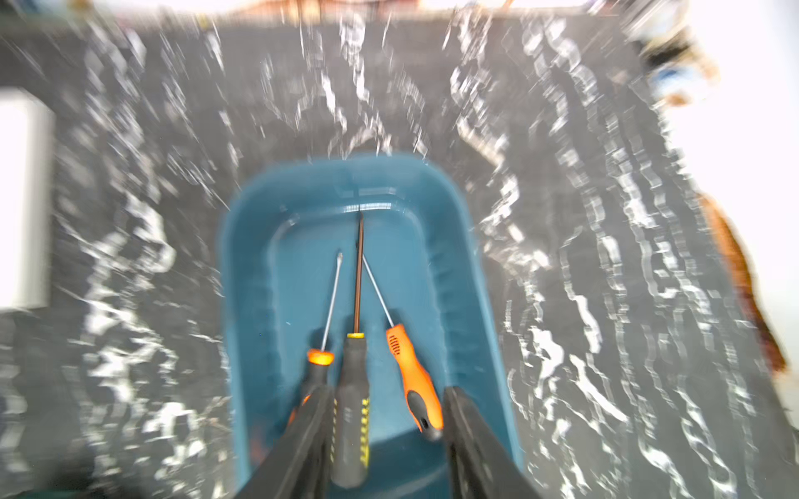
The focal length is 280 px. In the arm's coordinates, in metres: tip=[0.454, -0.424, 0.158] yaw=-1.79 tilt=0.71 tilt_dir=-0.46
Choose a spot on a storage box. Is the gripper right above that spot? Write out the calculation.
Storage box: pixel (458, 277)
Going straight down, the gripper lands at: (359, 351)
Error right in the picture: about 0.075 m
Error up in the picture: about 0.053 m
Picture right, in the arm's axes = (cos(yaw), sin(yaw)) = (cos(-1.79), sin(-1.79)) = (-0.217, -0.976)
Picture up, in the arm's axes = (-sin(yaw), cos(yaw)) = (0.976, -0.217)
Move = error right * picture right + error up * picture up = 0.075 * (-0.217, -0.976) + 0.053 * (0.976, -0.217) = (0.035, -0.085) m
New position = tip + move = (0.454, -0.424) + (0.035, -0.085) = (0.489, -0.509) m
Length of the move = sqrt(0.035^2 + (-0.085)^2) = 0.092 m
Lined up (within 0.02 m)? 0.092 >= 0.02, so no
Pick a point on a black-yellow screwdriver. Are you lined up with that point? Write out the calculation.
Black-yellow screwdriver: pixel (352, 411)
Going straight down, the gripper lands at: (359, 351)
Error right in the picture: about -0.004 m
Error up in the picture: about -0.037 m
Picture right, in the arm's axes = (cos(yaw), sin(yaw)) = (cos(-1.79), sin(-1.79)) = (-0.217, -0.976)
Picture up, in the arm's axes = (-sin(yaw), cos(yaw)) = (0.976, -0.217)
Move = error right * picture right + error up * picture up = -0.004 * (-0.217, -0.976) + (-0.037) * (0.976, -0.217) = (-0.035, 0.012) m
New position = tip + move = (0.454, -0.424) + (-0.035, 0.012) = (0.419, -0.412) m
Length of the move = sqrt((-0.035)^2 + 0.012^2) = 0.037 m
Lined up (within 0.02 m)? 0.037 >= 0.02, so no
